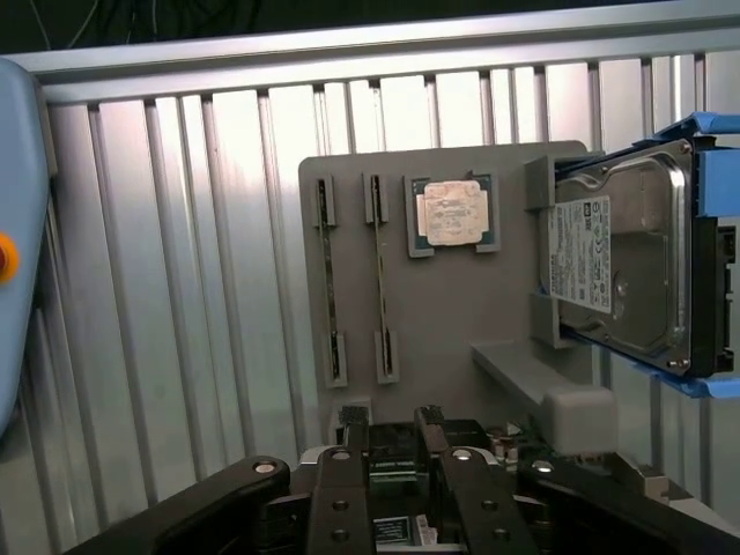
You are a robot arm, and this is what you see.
How far back from the lens is the point at column 268, row 235?
33.1 centimetres
How far back from the lens is the point at column 226, row 147?
32.5 centimetres
Work out how far the ram at column 379, row 278 is from the camera's viewpoint.
31.9 centimetres
Looking at this photo, what's the depth of the point at column 518, row 165?
32.5 centimetres
Compute the depth difference, the point at column 183, row 199 minus the point at column 594, row 290.
7.5 centimetres
What distance is the point at column 130, row 132 from the camera at?
32.1 centimetres
